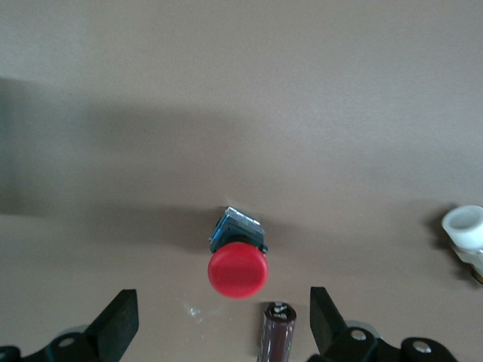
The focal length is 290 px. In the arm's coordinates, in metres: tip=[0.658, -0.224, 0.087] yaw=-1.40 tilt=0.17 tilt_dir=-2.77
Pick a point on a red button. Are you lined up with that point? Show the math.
Red button: pixel (238, 269)
Where the gripper would land: (226, 271)
Gap right in the image ≈ 0.007 m
Gap up in the image ≈ 0.002 m
Image right, in the arm's axes = (cos(yaw), sin(yaw)) = (cos(-1.40), sin(-1.40)) = (0.170, -0.985)
Image up, in the arm's axes = (-sin(yaw), cos(yaw)) = (0.985, 0.170)
Move = gap right × image right + gap up × image up = 0.007 × (0.170, -0.985) + 0.002 × (0.985, 0.170) = (0.003, -0.007) m
New position = tip + move = (0.658, -0.224) + (0.003, -0.007) = (0.661, -0.231) m
Distance to move = √(0.003² + (-0.007)²) = 0.008 m
Lined up (within 0.02 m)? 0.008 < 0.02, so yes
